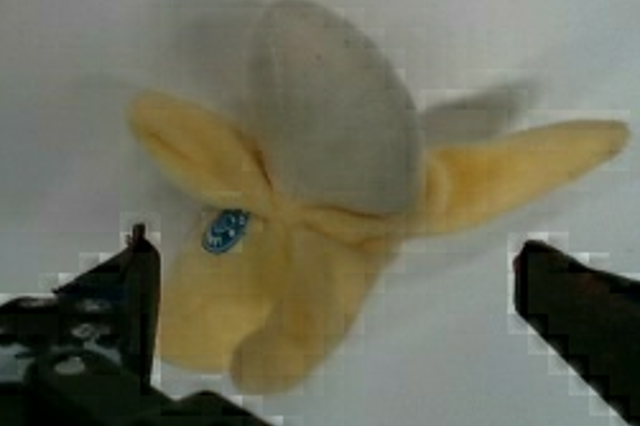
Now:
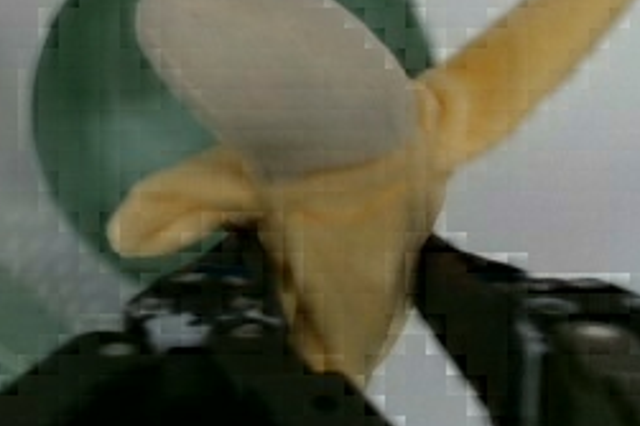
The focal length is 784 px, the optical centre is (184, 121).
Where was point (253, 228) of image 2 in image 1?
moved
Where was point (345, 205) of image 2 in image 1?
moved
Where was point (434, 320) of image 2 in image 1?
on the gripper
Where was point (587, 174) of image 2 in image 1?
out of view
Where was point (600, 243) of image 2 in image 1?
out of view
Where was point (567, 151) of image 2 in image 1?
out of view
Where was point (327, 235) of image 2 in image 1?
moved
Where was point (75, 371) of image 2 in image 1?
on the gripper
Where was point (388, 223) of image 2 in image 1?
moved
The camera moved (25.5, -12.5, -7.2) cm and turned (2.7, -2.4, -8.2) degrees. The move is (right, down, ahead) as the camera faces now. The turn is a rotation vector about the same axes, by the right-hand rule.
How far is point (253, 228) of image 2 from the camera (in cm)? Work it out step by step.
In image 1: it moved, so can't triangulate
Depth ≈ 16.0 cm
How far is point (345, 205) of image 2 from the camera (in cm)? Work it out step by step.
In image 1: it moved, so can't triangulate
Depth ≈ 15.4 cm
